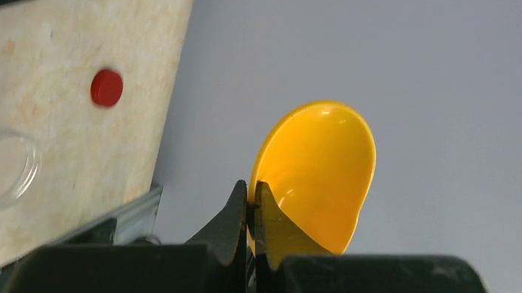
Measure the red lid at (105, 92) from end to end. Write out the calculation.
Physical size ≈ 6.3 cm
Endpoints: (100, 107), (113, 69)
Size in the image = √((113 − 100)² + (107 − 69)²) = 40 px
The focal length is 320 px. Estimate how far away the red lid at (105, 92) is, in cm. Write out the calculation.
Depth = focal length × physical size / size in the image = 320 × 6.3 / 40 = 50.4 cm
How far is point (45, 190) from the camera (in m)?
0.449
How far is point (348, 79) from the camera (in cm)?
74.5
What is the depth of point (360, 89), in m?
0.743
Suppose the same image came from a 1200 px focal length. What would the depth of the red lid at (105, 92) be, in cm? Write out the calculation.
Depth = focal length × physical size / size in the image = 1200 × 6.3 / 40 = 189.0 cm
